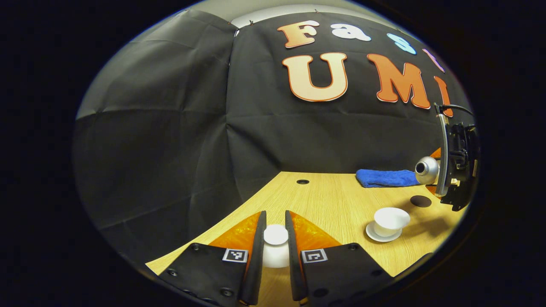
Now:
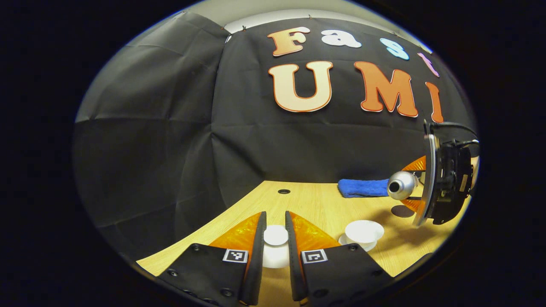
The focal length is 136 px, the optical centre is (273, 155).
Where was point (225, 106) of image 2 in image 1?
[240, 97]
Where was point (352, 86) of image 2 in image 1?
[367, 77]
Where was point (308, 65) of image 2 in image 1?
[322, 56]
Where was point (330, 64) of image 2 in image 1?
[344, 55]
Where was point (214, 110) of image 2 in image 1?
[228, 101]
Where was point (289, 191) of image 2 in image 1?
[308, 181]
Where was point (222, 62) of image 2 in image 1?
[234, 55]
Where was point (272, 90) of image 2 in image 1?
[287, 80]
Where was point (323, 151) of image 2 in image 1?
[342, 141]
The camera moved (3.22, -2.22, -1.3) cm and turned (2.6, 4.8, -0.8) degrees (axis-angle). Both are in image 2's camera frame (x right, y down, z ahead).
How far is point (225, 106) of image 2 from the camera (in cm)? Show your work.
Match in image 1: (240, 97)
Lens distortion: too large to triangulate
Estimated depth ≈ 65.6 cm
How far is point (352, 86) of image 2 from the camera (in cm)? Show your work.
Match in image 1: (367, 77)
Lens distortion: too large to triangulate
Estimated depth ≈ 48.9 cm
